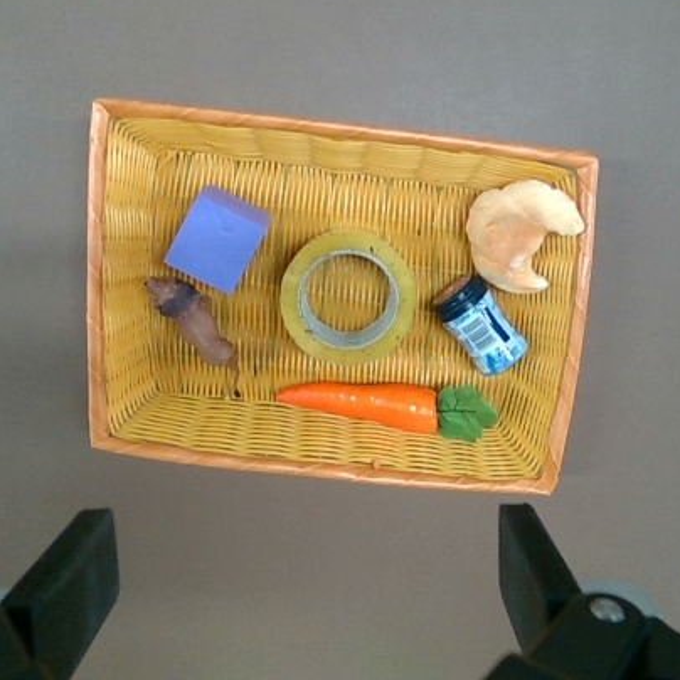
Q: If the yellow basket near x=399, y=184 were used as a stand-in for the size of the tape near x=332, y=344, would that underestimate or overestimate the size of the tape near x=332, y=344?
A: overestimate
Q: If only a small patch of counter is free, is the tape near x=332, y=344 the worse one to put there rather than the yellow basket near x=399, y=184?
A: no
